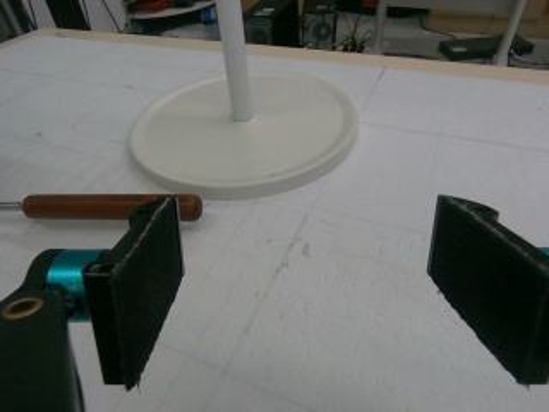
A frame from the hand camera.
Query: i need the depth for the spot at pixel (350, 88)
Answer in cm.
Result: 40.0 centimetres.
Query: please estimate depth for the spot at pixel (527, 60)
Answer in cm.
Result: 192.8 centimetres.
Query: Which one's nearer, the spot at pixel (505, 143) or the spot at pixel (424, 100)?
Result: The spot at pixel (505, 143).
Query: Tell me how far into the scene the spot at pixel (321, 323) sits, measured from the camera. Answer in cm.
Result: 19.9 centimetres.
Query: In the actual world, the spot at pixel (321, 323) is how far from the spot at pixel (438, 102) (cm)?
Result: 27.1 centimetres.
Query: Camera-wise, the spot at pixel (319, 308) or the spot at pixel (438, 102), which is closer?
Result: The spot at pixel (319, 308).
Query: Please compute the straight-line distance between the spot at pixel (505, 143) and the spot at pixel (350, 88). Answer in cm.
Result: 16.0 centimetres.
